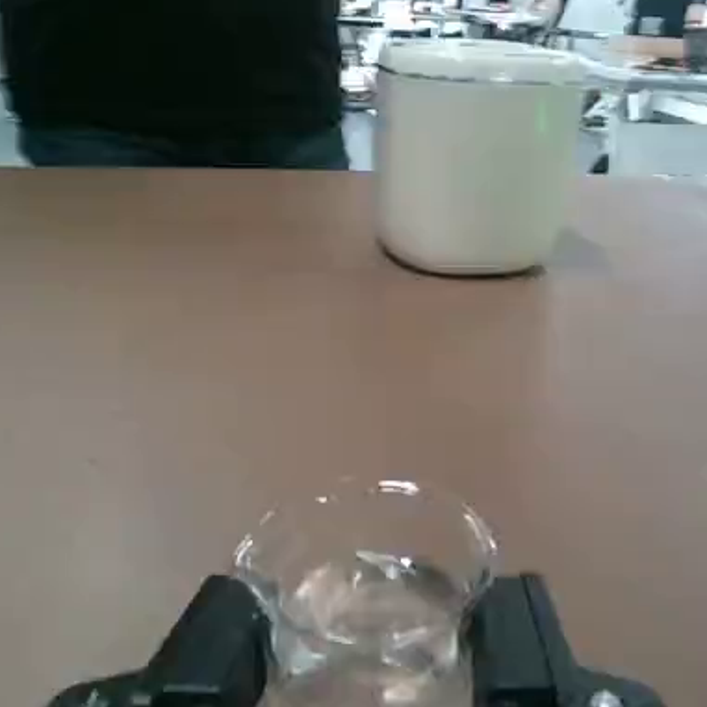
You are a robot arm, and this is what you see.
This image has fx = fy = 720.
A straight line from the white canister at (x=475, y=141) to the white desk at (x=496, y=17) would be five hundred fifty-six centimetres long.
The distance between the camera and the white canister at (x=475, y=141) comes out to forty-three centimetres.
